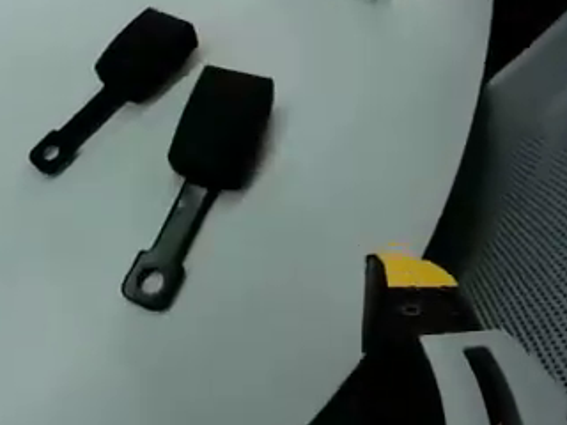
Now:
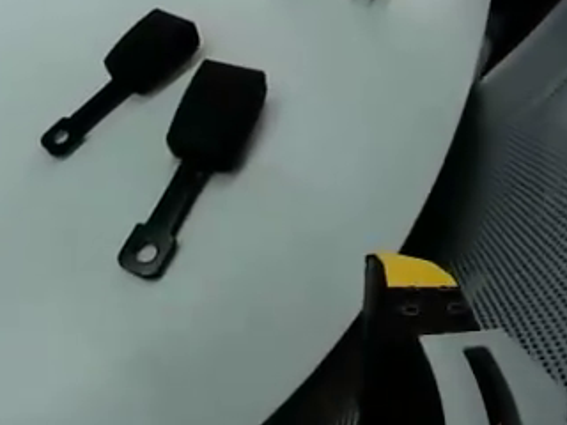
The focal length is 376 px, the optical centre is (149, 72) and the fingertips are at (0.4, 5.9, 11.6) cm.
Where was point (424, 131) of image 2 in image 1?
[434, 140]
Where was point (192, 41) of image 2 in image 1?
[189, 43]
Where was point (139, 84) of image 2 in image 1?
[133, 92]
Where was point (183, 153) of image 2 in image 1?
[186, 171]
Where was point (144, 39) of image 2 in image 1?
[137, 43]
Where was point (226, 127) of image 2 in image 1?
[231, 141]
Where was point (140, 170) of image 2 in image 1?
[140, 190]
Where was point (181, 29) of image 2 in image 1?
[178, 30]
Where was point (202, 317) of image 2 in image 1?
[211, 347]
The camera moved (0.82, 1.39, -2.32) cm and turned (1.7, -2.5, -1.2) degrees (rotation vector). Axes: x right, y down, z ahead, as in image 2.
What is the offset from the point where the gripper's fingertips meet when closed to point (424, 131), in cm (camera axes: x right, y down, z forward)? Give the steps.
Same point in image 1: (434, 140)
Lens distortion: too large to triangulate
Depth: about 21.4 cm
Right of the camera: about 19.6 cm
Down from the camera: about 4.3 cm
Offset = (right, down, depth) - fingertips = (19.6, 4.3, 21.4) - (0.4, 5.9, 11.6) = (19.2, -1.6, 9.8) cm
Between the fingers? no
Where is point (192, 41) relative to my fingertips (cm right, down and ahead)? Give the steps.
Same point in image 1: (189, 43)
Lens distortion: small
Without the rotation = (189, 43) rotated by (-1.7, 2.5, 1.2) degrees = (206, 55)
Parallax in x = 206 - 192 = 14 px
Pixels from centre = 206 - 149 = 57 px
Depth = (focal length * move right - pixels from centre * move ahead) / parallax = (376 * 0.82 - 57 * (-2.32)) / 14 = (308.32 - (-132.24)) / 14 = 440.56 / 14 = 31.5 cm
Right of the camera = (x - centre x) * depth / focal length = (192 - 149) * 31.5 / 376 = 3.6 cm
Down from the camera = (y - centre y) * depth / focal length = (41 - 72) * 31.5 / 376 = -2.6 cm
Offset = (right, down, depth) - fingertips = (3.6, -2.6, 31.5) - (0.4, 5.9, 11.6) = (3.2, -8.5, 19.9) cm
Between the fingers? no
